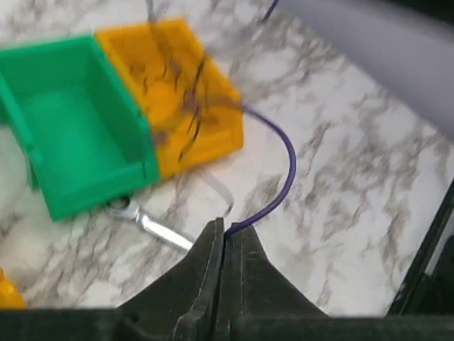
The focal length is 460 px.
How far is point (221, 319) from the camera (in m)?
0.074
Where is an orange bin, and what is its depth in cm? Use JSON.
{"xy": [158, 59], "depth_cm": 60.7}
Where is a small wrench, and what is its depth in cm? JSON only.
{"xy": [126, 209], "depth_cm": 49.8}
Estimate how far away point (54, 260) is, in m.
0.453
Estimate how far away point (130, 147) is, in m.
0.512
